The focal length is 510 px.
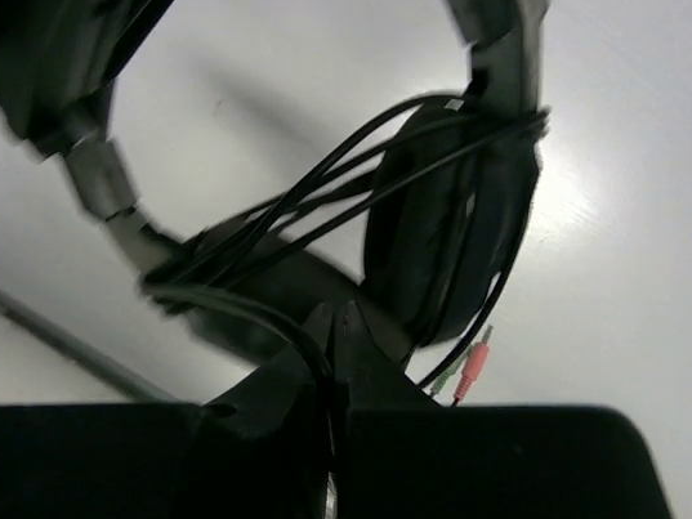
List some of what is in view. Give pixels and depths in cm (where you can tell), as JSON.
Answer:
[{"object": "headphones", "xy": [446, 237], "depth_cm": 18.5}, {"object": "earcup", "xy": [437, 263], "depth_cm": 18.8}, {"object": "cord", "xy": [360, 179]}]

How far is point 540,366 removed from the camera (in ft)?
1.228

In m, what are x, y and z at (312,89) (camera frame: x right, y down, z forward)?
(-0.023, -0.117, 0.347)

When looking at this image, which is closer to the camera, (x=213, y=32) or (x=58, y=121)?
(x=58, y=121)

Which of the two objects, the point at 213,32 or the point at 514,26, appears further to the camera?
the point at 213,32

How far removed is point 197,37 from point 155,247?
221 mm

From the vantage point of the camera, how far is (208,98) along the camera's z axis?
1.127 ft

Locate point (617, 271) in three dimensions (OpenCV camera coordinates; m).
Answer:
(0.201, 0.009, 0.370)

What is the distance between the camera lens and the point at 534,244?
1.198 ft

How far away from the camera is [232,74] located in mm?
343

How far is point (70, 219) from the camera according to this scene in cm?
34.6

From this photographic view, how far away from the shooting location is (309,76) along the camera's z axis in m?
0.346

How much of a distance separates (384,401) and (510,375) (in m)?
0.322

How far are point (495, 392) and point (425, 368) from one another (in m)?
0.056

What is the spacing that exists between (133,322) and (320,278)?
221 millimetres

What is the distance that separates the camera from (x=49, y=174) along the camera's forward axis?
342mm

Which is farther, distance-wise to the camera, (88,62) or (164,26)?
(164,26)

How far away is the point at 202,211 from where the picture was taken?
35.0 cm
